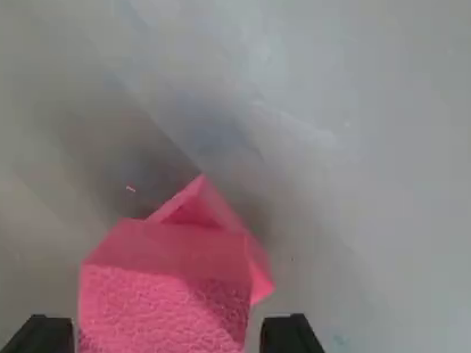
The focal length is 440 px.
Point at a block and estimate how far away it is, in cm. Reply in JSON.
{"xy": [165, 288], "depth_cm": 14.6}
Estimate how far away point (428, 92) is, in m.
0.247
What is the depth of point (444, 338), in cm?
27.4
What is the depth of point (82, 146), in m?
0.264
